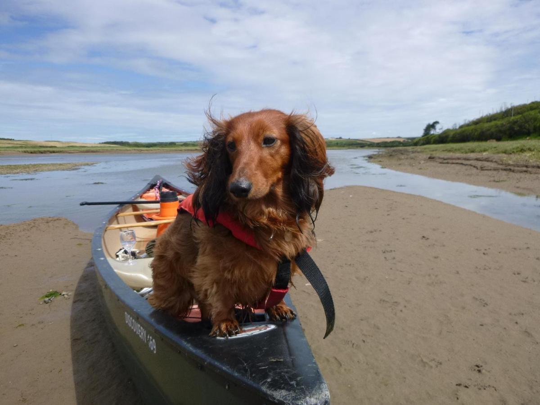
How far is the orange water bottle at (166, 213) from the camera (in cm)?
134.5
